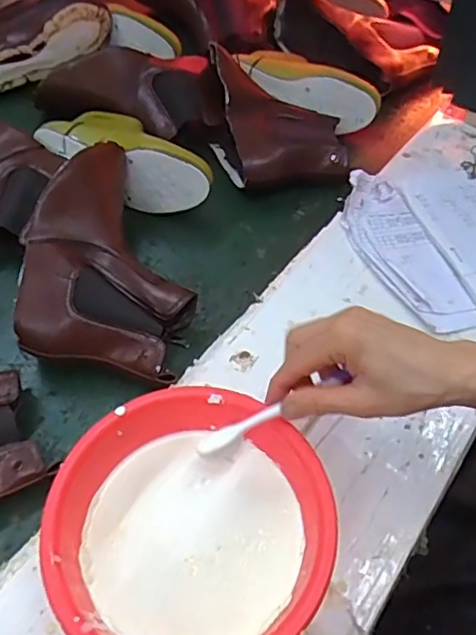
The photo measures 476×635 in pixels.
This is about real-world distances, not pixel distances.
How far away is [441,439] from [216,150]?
0.492 metres

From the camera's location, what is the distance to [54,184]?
55.8 centimetres

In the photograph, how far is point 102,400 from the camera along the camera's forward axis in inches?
21.87

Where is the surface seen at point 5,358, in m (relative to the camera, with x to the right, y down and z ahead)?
(-0.238, 0.042, 0.586)

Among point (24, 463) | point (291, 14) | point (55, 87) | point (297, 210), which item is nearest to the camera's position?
point (24, 463)

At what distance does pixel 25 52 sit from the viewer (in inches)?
33.26

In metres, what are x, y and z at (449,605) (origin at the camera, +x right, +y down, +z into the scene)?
(0.175, 0.238, 0.474)

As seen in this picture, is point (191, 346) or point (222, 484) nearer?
point (222, 484)

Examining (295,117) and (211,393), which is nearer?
(211,393)

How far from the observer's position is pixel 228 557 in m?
0.411

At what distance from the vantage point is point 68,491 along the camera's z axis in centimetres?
40.3

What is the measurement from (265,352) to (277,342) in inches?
0.71

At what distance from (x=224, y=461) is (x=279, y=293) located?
20.9 cm

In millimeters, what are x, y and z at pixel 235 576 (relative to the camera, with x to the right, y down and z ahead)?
(-2, 181, 404)

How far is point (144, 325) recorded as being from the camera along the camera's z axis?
54.5 centimetres

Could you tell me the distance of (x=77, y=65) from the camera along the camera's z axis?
0.774 m

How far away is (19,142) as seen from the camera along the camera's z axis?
71.1 centimetres

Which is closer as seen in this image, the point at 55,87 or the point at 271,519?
the point at 271,519

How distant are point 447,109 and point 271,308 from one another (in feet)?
1.481

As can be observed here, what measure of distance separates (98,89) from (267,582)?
0.679 meters

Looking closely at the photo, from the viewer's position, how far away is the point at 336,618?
1.343 feet

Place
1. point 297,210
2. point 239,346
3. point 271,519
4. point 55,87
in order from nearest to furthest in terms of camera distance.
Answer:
point 271,519
point 239,346
point 297,210
point 55,87

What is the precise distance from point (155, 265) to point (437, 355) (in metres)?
0.374
